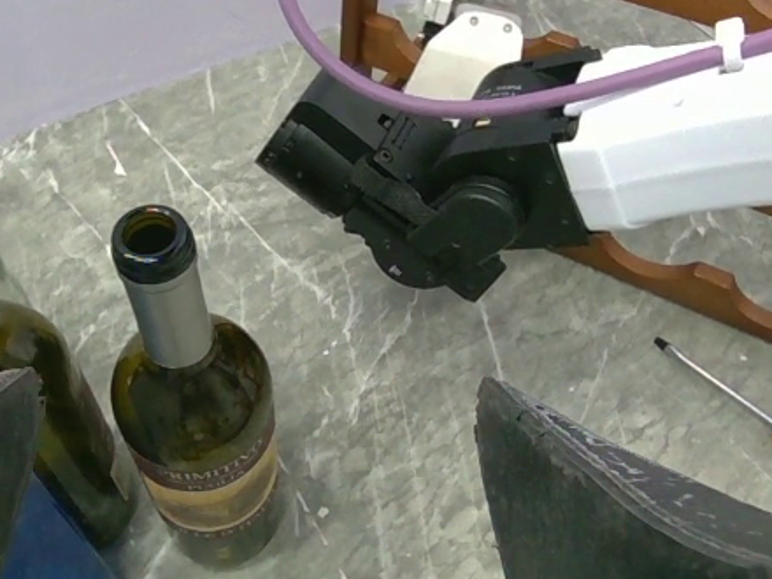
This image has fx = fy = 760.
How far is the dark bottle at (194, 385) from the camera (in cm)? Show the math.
Physical span ≈ 7.2 cm
Edge pixels: (110, 393), (269, 378)
Span in pixels = sqrt((269 - 110)^2 + (393 - 378)^2) = 160 px
Distance = focal length * physical span / span in pixels = 760 * 7.2 / 160 = 34.2 cm
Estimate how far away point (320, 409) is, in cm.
54.2
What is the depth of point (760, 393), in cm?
54.1
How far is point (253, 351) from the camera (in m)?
0.349
